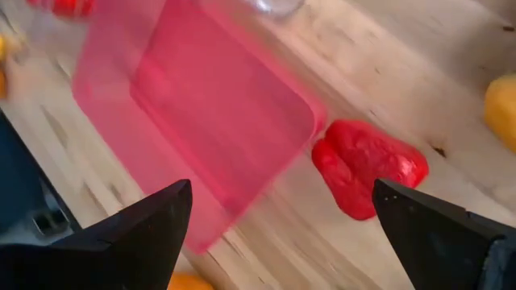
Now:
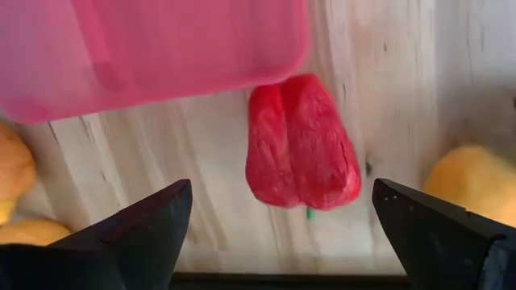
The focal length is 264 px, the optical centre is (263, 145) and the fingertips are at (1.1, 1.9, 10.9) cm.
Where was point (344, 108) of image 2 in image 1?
[383, 124]
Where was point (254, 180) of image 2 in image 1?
[347, 208]
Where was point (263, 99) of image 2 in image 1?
[319, 153]
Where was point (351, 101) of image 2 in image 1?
[384, 116]
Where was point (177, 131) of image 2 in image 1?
[288, 213]
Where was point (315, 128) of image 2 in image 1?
[359, 148]
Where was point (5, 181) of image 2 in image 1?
out of view
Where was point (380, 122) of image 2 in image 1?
[416, 114]
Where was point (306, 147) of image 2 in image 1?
[361, 164]
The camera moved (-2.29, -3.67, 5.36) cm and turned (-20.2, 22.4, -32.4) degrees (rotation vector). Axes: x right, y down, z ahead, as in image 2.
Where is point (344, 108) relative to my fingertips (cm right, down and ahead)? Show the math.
Match in image 1: (383, 124)
Lens distortion: small
Corrected for the turn = (383, 124) rotated by (20.2, -22.4, 32.4) degrees = (298, 74)
Shift in x = 298 − 344 = -46 px
Pixels from centre = 298 − 263 = 35 px
Depth = (focal length × move right − pixels from centre × move ahead) ÷ shift = (264 × (-2.29) − 35 × 5.36) ÷ (-46) = (-604.56 − 187.6) ÷ (-46) = -792.16 ÷ (-46) = 17.2 cm
Right of the camera = (x − centre x) × depth ÷ focal length = (344 − 263) × 17.2 ÷ 264 = 5.3 cm
Down from the camera = (y − centre y) × depth ÷ focal length = (108 − 145) × 17.2 ÷ 264 = -2.4 cm
From the fingertips = (right, down, depth) − fingertips = (5.3, -2.4, 17.2) − (1.1, 1.9, 10.9) = (4.2, -4.3, 6.3) cm
If I closed now, would that point be between the fingertips? no
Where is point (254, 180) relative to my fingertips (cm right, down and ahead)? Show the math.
Match in image 1: (347, 208)
Lens distortion: small
Corrected for the turn = (347, 208) rotated by (20.2, -22.4, 32.4) degrees = (226, 122)
Shift in y = 122 − 180 = -58 px
Pixels from centre = 122 − 145 = -23 px
Depth = (focal length × move down − pixels from centre × move ahead) ÷ shift = (264 × (-3.67) − (-23) × 5.36) ÷ (-58) = (-968.88 − (-123.28)) ÷ (-58) = -845.6 ÷ (-58) = 14.6 cm
Right of the camera = (x − centre x) × depth ÷ focal length = (254 − 263) × 14.6 ÷ 264 = -0.5 cm
Down from the camera = (y − centre y) × depth ÷ focal length = (180 − 145) × 14.6 ÷ 264 = 1.9 cm
From the fingertips = (right, down, depth) − fingertips = (-0.5, 1.9, 14.6) − (1.1, 1.9, 10.9) = (-1.6, 0.0, 3.7) cm
If I closed now, would that point be between the fingertips? no
